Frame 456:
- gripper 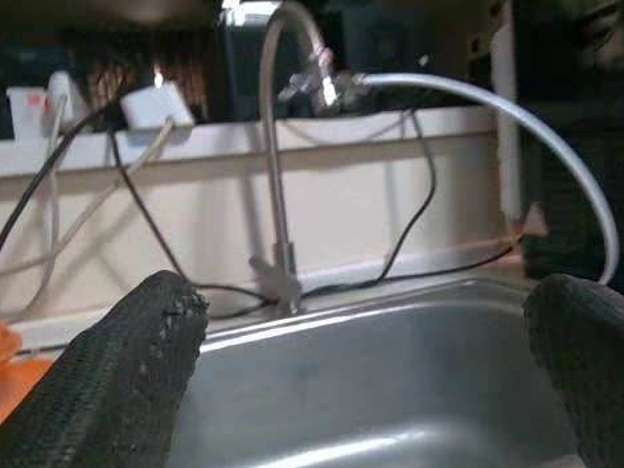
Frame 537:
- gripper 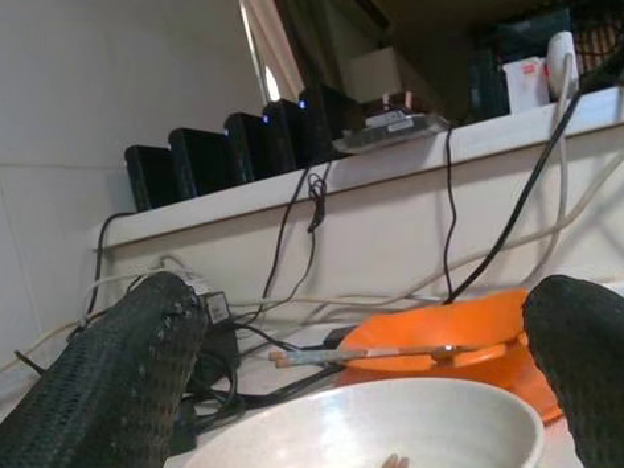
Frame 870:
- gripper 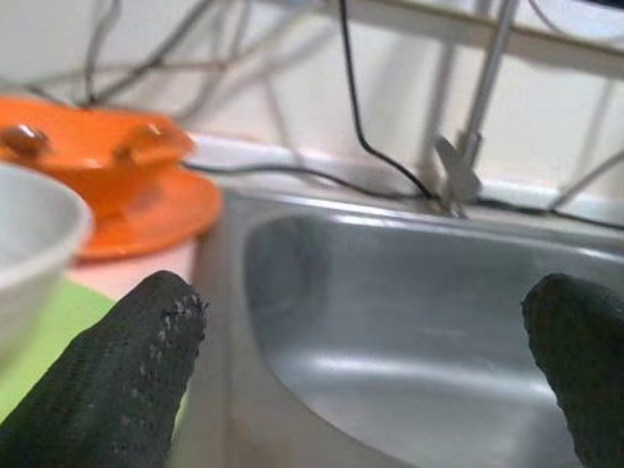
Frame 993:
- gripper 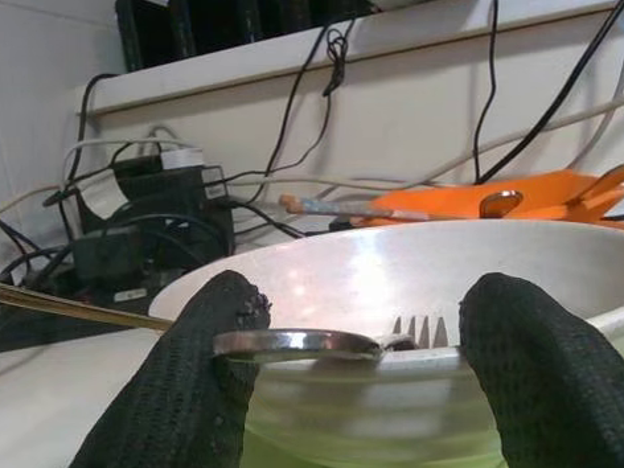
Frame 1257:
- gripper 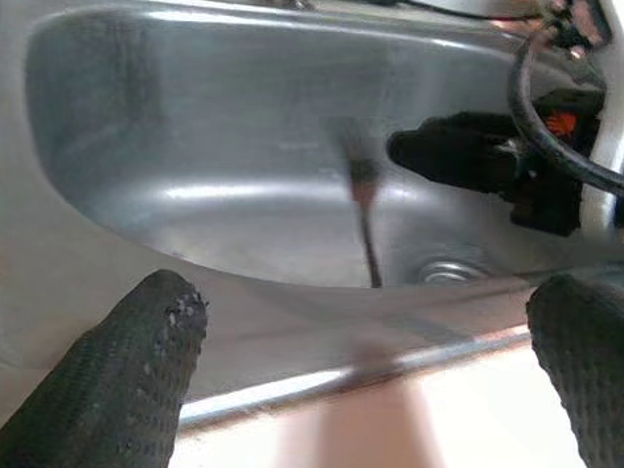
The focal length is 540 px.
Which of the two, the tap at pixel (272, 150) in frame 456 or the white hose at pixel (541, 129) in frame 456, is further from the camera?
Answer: The tap
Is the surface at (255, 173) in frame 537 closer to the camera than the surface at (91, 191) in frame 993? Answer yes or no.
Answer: No
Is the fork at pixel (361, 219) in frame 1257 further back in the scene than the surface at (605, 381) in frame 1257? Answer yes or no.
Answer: Yes
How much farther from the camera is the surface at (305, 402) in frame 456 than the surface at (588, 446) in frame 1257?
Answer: 52.5cm
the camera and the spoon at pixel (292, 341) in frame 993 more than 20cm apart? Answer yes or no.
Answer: No
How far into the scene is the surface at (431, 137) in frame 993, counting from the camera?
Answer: 57.4cm
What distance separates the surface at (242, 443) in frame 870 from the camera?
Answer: 18.4cm
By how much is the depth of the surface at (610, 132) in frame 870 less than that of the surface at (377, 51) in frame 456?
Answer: 12.5cm
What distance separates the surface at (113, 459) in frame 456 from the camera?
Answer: 6.5cm
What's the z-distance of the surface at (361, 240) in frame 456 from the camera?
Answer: 73.3cm
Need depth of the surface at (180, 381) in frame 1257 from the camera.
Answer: 8.7cm
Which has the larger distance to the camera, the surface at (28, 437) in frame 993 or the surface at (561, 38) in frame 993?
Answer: The surface at (561, 38) in frame 993
